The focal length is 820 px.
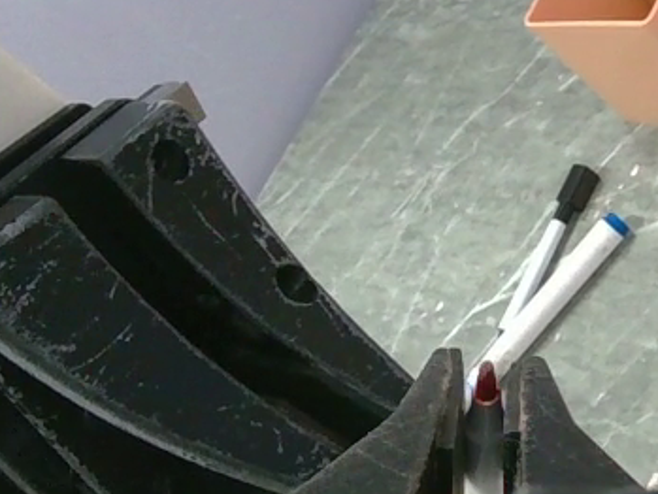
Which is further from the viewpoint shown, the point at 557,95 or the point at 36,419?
the point at 557,95

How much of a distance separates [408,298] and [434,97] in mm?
171

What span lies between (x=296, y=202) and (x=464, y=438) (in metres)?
0.61

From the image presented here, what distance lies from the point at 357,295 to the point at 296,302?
0.40 m

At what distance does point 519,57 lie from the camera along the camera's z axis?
54.5 centimetres

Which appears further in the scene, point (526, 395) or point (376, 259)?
point (376, 259)

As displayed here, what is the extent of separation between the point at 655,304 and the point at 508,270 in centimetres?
10.8

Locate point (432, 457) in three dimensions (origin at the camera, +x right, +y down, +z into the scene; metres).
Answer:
(0.012, 0.024, 0.094)

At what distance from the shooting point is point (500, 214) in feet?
1.59

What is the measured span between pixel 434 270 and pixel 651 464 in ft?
0.70

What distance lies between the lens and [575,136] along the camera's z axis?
463 mm

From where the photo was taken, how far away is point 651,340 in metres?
0.36

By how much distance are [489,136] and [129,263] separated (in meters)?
0.40

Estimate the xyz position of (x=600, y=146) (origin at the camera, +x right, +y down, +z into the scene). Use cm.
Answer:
(15.1, -5.7, 44.2)

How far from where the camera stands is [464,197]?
524 millimetres

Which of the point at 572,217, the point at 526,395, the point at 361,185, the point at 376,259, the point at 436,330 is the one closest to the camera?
the point at 526,395

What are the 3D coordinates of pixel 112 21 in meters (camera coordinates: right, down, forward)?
(-0.164, -0.177, 0.709)

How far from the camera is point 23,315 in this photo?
0.14 m

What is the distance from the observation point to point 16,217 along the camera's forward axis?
146 millimetres

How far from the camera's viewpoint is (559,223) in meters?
0.43

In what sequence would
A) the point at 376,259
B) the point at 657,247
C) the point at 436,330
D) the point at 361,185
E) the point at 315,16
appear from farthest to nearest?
the point at 315,16, the point at 361,185, the point at 376,259, the point at 436,330, the point at 657,247

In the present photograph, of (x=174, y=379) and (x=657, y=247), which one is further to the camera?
(x=657, y=247)

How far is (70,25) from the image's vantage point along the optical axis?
698mm
